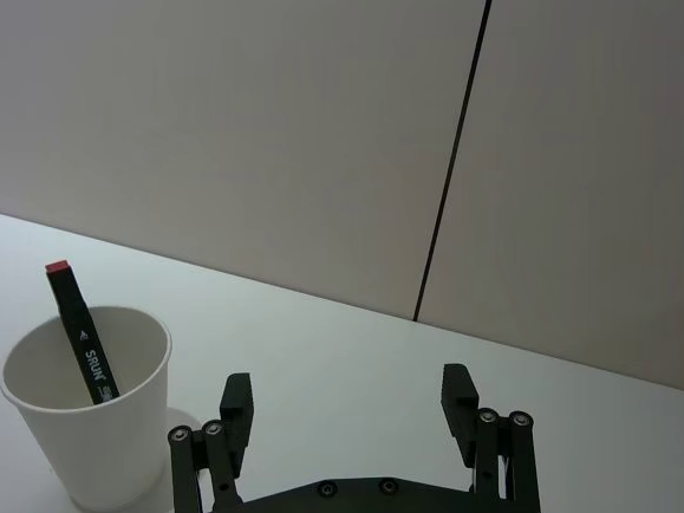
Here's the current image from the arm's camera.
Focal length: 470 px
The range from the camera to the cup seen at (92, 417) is 24.1 centimetres.
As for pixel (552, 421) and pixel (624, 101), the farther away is pixel (552, 421).
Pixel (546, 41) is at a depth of 34.3 centimetres.
